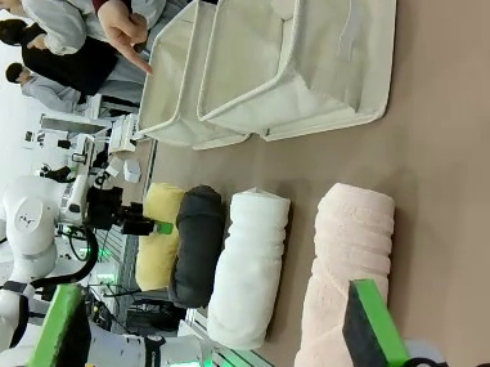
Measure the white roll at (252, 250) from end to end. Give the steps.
Real size: about 21.2 cm
Opposite edges: (233, 348), (264, 191)
Size in pixels = sqrt((264 - 233)^2 + (348 - 191)^2) = 160 px
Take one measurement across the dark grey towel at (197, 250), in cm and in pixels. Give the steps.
Real size: about 20.9 cm
Opposite edges: (191, 307), (205, 185)
Size in pixels = sqrt((205 - 191)^2 + (307 - 185)^2) = 123 px
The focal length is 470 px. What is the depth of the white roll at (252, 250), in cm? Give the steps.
Depth = focal length * real size / size in pixels = 470 * 21.2 / 160 = 62.3 cm
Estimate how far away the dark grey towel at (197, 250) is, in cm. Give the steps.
Depth = focal length * real size / size in pixels = 470 * 20.9 / 123 = 79.9 cm
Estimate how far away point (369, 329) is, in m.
0.109
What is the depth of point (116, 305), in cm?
210.6
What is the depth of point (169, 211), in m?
0.917
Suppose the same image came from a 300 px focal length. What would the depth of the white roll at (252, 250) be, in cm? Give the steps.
Depth = focal length * real size / size in pixels = 300 * 21.2 / 160 = 39.8 cm
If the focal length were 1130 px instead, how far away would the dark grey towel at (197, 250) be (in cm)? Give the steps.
Depth = focal length * real size / size in pixels = 1130 * 20.9 / 123 = 192.0 cm
